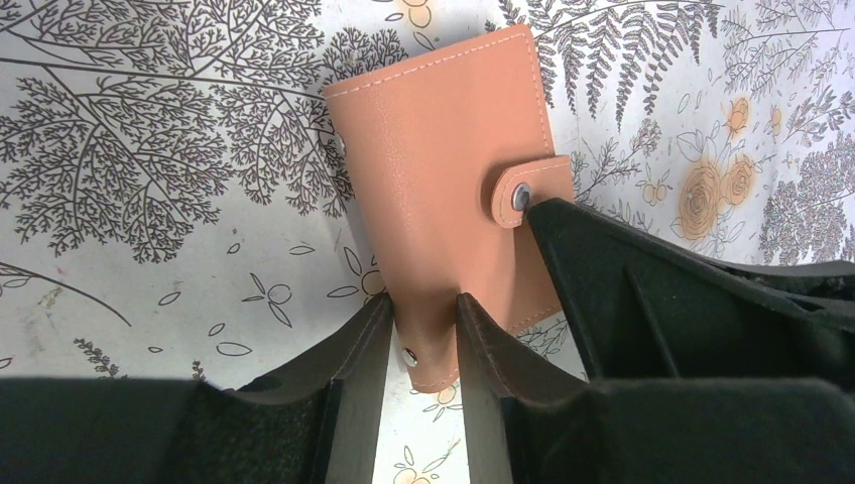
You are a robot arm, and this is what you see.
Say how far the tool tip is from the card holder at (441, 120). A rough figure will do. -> 0.06 meters
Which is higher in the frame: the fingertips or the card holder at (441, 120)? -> the card holder at (441, 120)
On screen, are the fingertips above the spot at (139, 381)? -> yes
